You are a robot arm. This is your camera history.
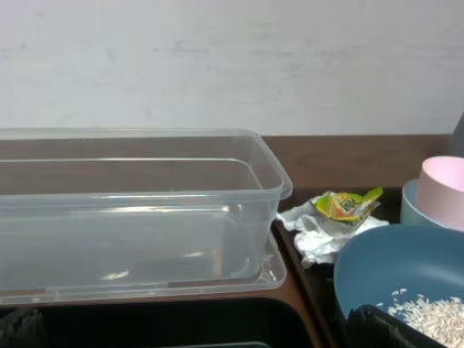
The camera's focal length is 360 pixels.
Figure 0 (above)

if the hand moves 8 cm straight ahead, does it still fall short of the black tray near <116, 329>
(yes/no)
Yes
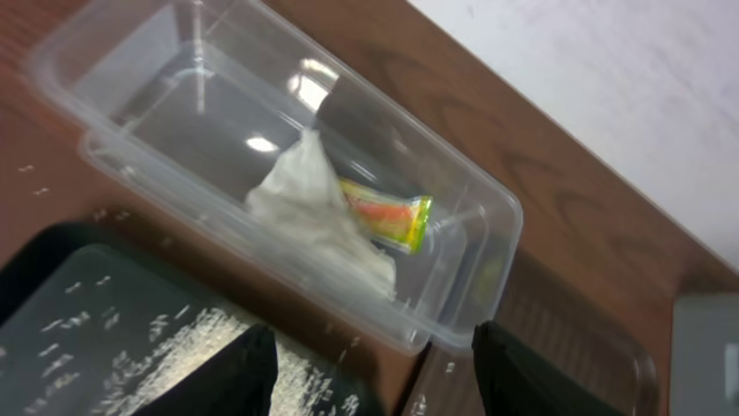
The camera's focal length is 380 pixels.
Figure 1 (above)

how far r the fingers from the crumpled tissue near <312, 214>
Around 20.6 cm
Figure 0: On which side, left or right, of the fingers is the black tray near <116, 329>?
Left
